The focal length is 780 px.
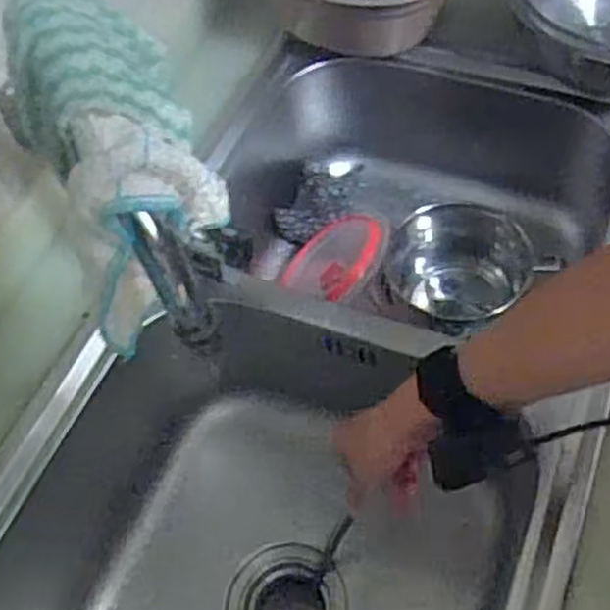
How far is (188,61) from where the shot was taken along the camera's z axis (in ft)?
2.77

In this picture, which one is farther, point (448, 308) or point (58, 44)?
point (448, 308)

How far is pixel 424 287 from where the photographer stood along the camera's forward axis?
83.7 centimetres

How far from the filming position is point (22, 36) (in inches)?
15.45

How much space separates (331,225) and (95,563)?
407mm

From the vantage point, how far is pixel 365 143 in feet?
2.96

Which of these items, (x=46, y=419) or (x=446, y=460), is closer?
(x=446, y=460)

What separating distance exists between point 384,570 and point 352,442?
19.1 centimetres

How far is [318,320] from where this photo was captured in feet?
2.18

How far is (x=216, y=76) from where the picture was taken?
86.0 cm

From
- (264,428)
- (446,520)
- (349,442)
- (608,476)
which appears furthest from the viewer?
(264,428)

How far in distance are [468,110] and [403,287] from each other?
0.21 m

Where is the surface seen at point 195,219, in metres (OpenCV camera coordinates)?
(-0.055, -0.044, 0.406)

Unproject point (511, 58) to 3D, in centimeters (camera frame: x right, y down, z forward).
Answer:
(21.0, -25.1, 76.7)

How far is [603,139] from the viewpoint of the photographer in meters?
0.76

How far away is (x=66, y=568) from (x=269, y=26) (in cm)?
57.1

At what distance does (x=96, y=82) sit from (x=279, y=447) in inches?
20.32

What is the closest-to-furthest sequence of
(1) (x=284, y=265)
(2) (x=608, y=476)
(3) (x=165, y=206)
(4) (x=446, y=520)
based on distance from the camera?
(3) (x=165, y=206) → (2) (x=608, y=476) → (4) (x=446, y=520) → (1) (x=284, y=265)

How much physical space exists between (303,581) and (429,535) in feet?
0.42

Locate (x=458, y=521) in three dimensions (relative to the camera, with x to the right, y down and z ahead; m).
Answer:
(0.146, 0.203, 0.733)

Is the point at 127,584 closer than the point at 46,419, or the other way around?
the point at 46,419

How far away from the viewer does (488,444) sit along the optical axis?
525mm

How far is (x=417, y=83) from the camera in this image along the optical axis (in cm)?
82.5
